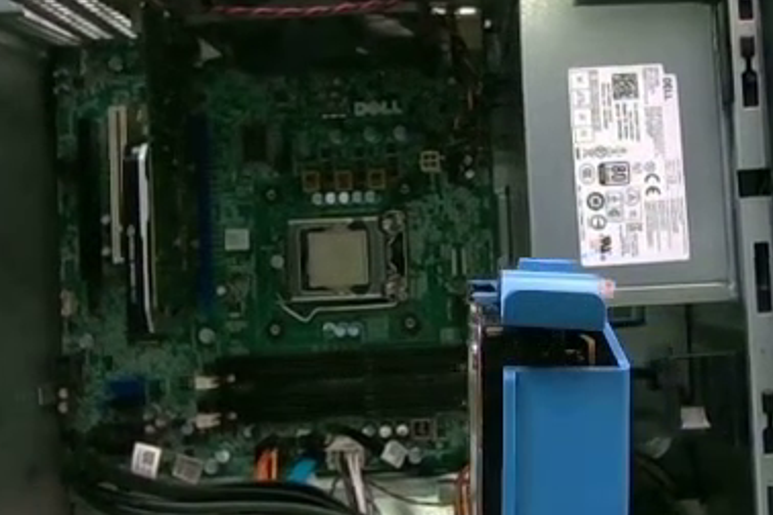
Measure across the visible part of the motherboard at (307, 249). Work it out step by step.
Physical span ≈ 24.2 cm
Endpoints: (60, 253), (495, 246)
Apparent span = sqrt((495 - 60)^2 + (253 - 246)^2) = 435 px
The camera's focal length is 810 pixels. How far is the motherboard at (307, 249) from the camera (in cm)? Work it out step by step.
Distance from the camera = focal length * physical span / apparent span = 810 * 24.2 / 435 = 45.1 cm
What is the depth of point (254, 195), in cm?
45.0
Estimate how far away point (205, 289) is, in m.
0.444
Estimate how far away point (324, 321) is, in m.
0.447
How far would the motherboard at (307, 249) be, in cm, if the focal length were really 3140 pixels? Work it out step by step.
Distance from the camera = focal length * physical span / apparent span = 3140 * 24.2 / 435 = 174.7 cm
